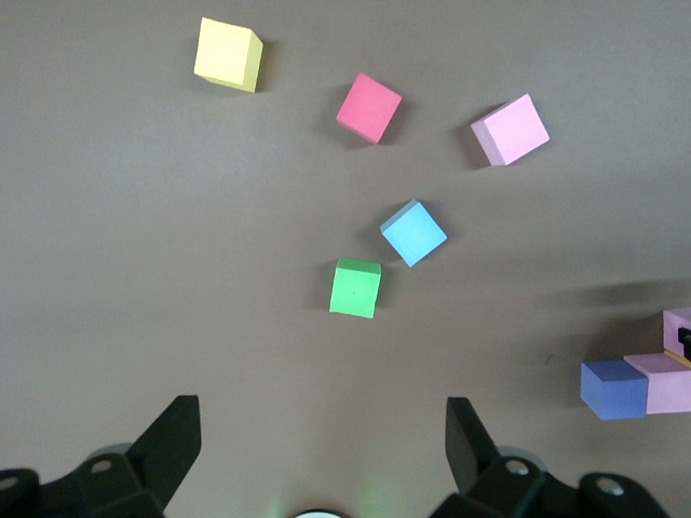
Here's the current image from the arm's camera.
How far should you strafe to line up with the green cube at (356, 280)? -> From here, 2.0cm right.
What lateral correction lines the TCP up with the light blue block at (411, 231)? -> 9.0cm right.
Along the gripper's pointing direction, how far is the fingertip plane from the light blue block at (411, 231)? -> 37.7cm in the pointing direction.
If the end effector should aim straight at the pink block at (368, 108), what in-plane move is needed? -> Move the gripper 3.3cm right and 21.8cm up.
